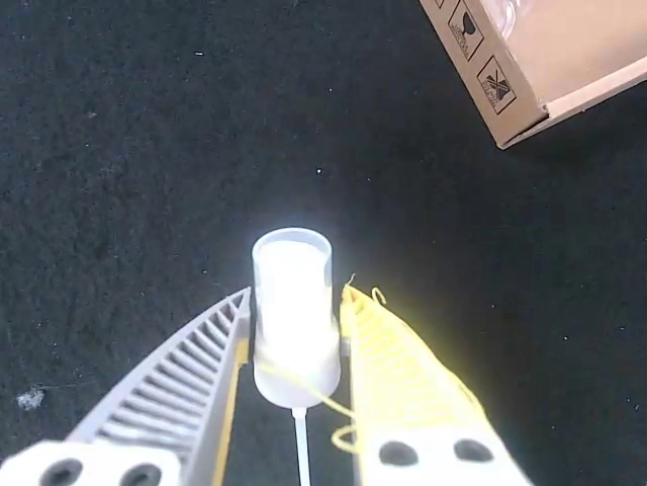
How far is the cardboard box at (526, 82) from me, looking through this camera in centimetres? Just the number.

18.9

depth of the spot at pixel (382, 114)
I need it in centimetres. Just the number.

24.9

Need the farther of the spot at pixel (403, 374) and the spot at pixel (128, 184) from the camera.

spot at pixel (128, 184)

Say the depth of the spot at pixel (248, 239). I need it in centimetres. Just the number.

24.3

